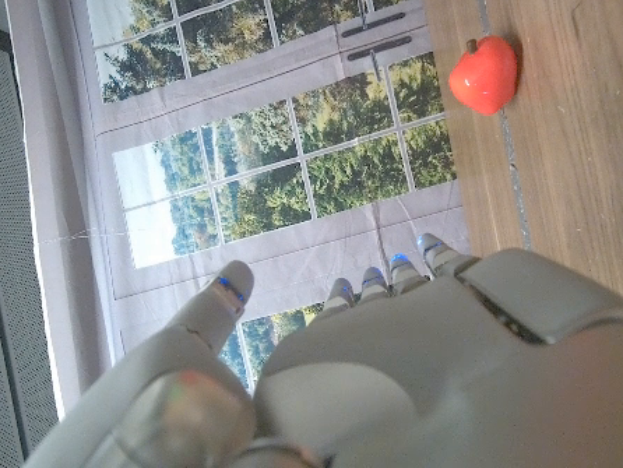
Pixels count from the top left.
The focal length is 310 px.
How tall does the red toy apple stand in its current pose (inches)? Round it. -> 2 in.
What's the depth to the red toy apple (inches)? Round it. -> 11 in.
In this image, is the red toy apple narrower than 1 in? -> No.
